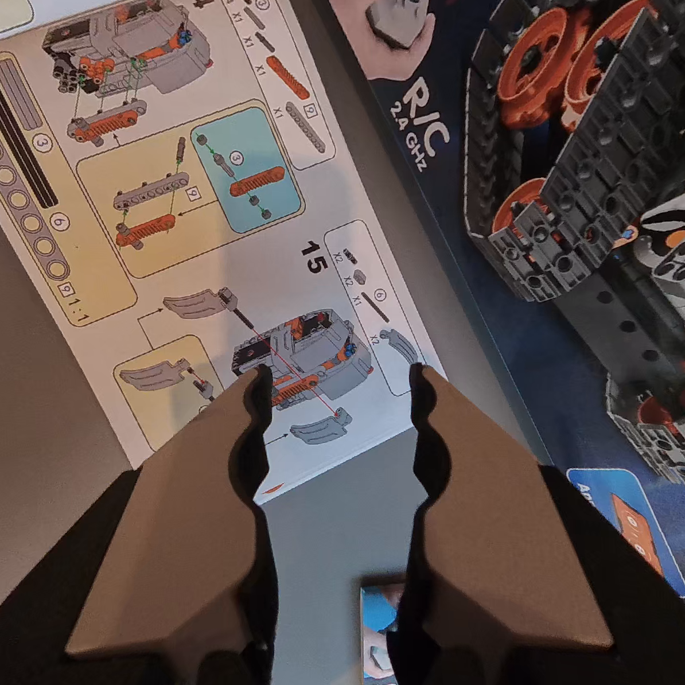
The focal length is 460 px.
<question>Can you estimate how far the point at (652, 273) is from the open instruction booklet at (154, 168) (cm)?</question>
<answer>About 16.3 centimeters</answer>
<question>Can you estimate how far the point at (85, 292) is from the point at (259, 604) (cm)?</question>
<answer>About 14.2 centimeters</answer>
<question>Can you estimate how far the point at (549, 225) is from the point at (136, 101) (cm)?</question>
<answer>About 14.5 centimeters</answer>
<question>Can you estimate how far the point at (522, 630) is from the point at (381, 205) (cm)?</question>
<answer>About 16.6 centimeters</answer>
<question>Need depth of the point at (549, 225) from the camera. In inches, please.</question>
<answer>About 5.6 inches</answer>
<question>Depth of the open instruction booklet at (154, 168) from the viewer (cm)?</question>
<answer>About 17.7 centimeters</answer>
